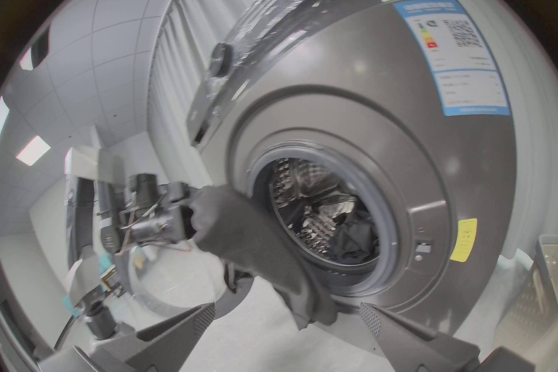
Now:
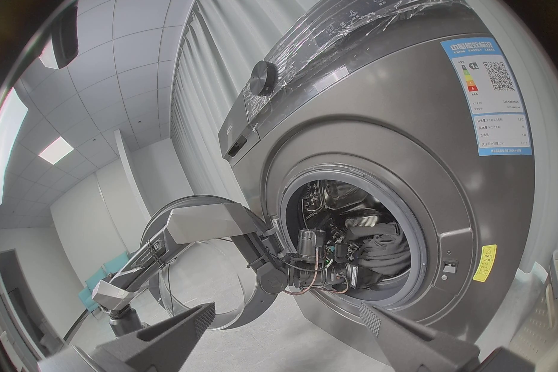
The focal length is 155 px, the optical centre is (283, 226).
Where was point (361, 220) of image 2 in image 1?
[337, 207]
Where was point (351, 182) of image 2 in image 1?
[310, 158]
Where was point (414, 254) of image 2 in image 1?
[382, 233]
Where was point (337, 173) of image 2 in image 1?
[297, 150]
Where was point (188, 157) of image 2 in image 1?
[164, 150]
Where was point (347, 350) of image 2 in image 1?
[328, 338]
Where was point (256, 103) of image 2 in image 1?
[215, 85]
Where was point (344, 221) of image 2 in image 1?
[318, 208]
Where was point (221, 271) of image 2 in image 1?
[201, 265]
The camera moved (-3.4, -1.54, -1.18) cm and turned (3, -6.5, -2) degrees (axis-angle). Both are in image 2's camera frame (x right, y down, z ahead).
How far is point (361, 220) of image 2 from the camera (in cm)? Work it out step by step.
In image 1: (337, 207)
Lens distortion: too large to triangulate
Depth by eye ≈ 54.0 cm
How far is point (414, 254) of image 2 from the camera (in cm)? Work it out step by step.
In image 1: (382, 233)
Lens distortion: too large to triangulate
Depth by eye ≈ 17.3 cm
